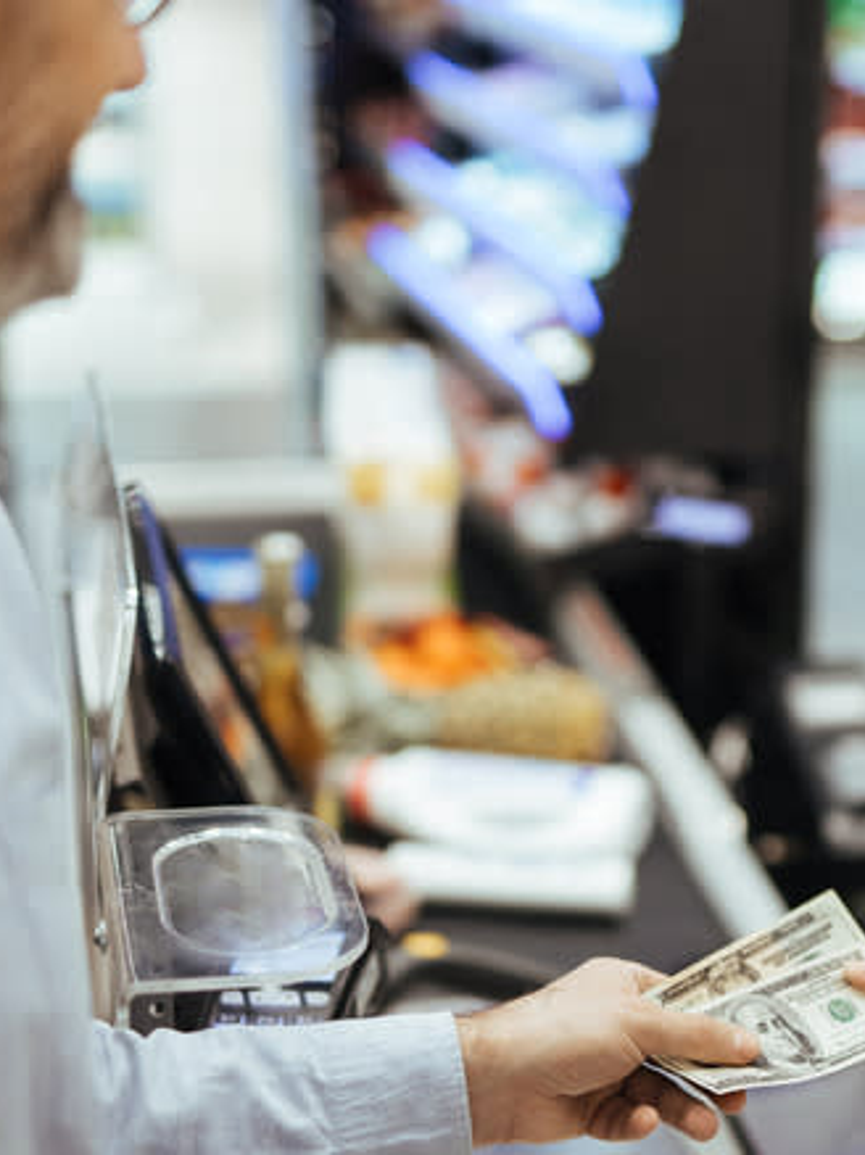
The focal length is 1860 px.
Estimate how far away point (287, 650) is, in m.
2.67
